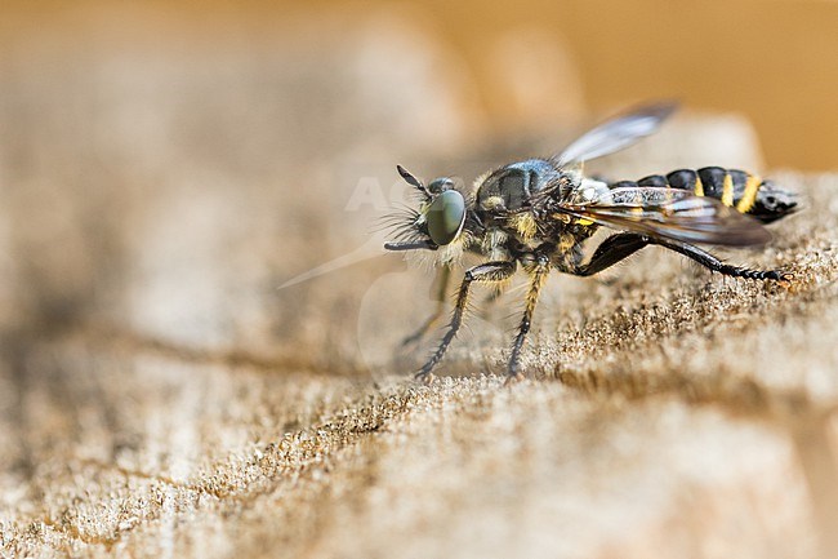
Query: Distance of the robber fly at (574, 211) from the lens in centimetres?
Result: 4.5 centimeters
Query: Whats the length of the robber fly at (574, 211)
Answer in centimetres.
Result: 1.4 centimeters
